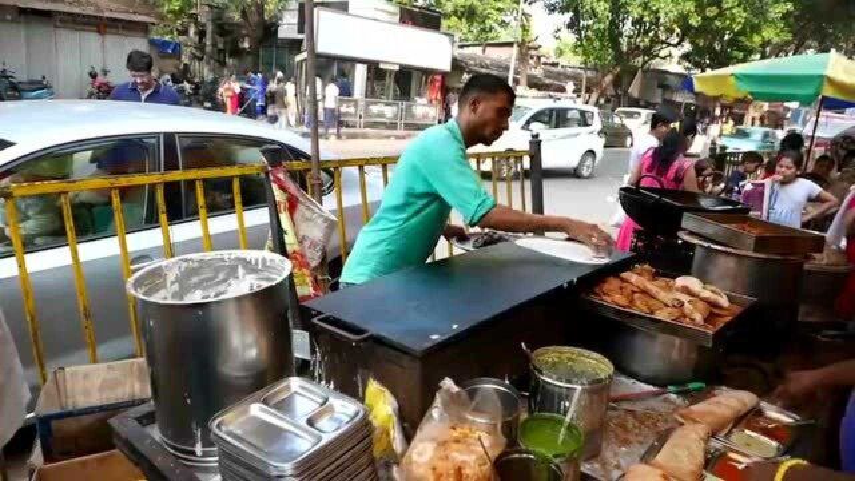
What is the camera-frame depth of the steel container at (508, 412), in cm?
149.6
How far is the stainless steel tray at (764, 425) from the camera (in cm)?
179.1
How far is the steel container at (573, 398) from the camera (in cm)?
158.6
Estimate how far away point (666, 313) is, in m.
1.936
